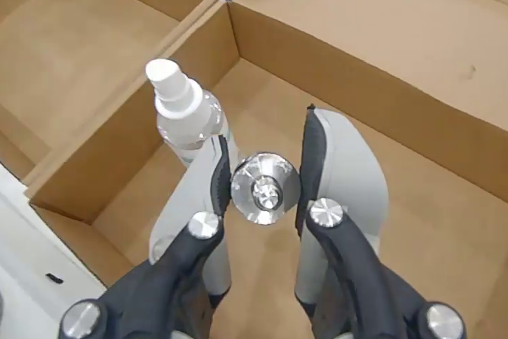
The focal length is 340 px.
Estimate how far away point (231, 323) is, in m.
0.23
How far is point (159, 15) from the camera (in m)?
0.37
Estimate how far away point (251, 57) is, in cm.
32.0
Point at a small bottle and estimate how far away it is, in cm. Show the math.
Position in the image: (190, 113)
Opposite edges: (157, 125), (219, 104)
Apparent size = √((219 - 157)² + (125 - 104)²) = 65 px
Actual size ≈ 3.6 cm
Depth = focal length · actual size / apparent size = 340 · 3.6 / 65 = 18.8 cm
